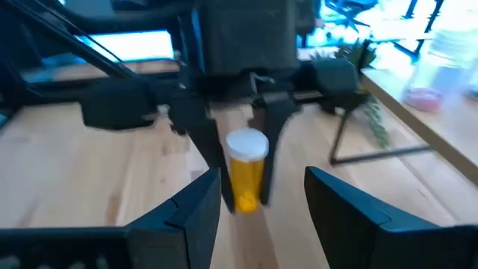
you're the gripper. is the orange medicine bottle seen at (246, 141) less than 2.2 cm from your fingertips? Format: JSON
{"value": false}

